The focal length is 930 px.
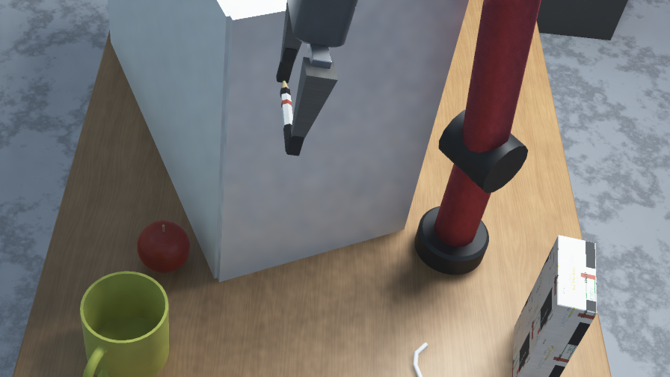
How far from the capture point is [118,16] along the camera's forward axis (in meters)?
1.221

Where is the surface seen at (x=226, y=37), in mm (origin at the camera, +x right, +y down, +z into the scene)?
(-94, -132, 807)

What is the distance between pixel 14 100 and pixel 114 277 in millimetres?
1445

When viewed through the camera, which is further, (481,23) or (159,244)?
(159,244)

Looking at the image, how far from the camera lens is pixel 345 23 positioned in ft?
2.094

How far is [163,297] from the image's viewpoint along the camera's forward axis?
37.40 inches

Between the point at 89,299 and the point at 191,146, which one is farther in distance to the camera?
the point at 191,146

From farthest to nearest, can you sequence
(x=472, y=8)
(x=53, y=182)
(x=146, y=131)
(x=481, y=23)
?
(x=53, y=182) > (x=472, y=8) > (x=146, y=131) > (x=481, y=23)

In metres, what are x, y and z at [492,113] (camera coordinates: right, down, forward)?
(0.157, -0.075, 0.926)

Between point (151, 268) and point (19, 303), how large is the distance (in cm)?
95.6

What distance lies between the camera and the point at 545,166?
49.55 inches

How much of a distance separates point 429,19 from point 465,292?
1.179 ft

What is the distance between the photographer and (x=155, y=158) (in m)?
1.181

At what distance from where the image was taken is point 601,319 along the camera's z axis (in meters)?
2.035

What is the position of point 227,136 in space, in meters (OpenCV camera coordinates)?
(-0.103, -0.050, 0.891)

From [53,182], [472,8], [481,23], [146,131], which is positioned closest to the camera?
[481,23]

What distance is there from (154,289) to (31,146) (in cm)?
132.4

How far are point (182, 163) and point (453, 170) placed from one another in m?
0.314

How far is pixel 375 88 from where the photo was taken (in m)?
0.931

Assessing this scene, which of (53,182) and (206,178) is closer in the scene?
(206,178)

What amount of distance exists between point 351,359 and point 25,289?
109.9 cm

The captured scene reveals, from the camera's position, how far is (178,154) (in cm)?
108.8

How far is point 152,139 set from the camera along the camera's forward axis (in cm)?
120.2
